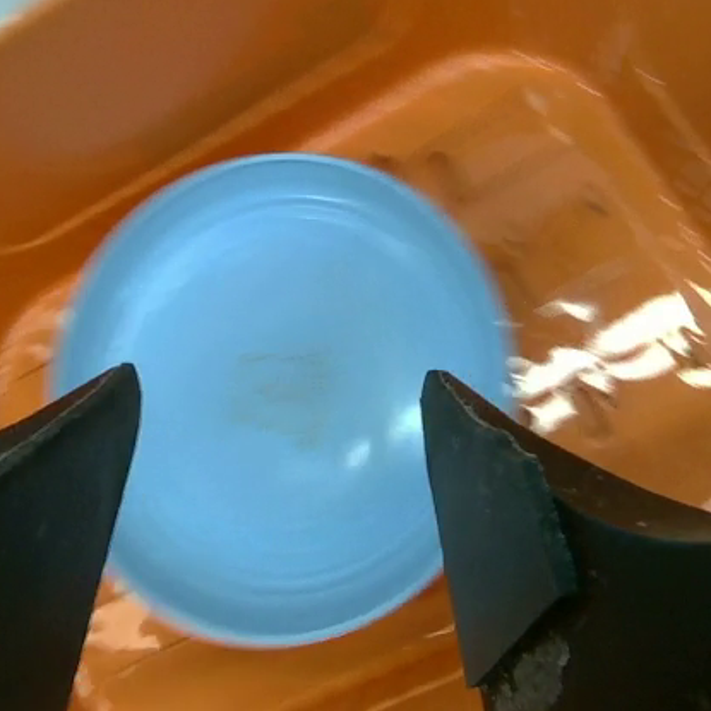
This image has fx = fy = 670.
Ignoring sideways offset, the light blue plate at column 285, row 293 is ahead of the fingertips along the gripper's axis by 11 centimeters.
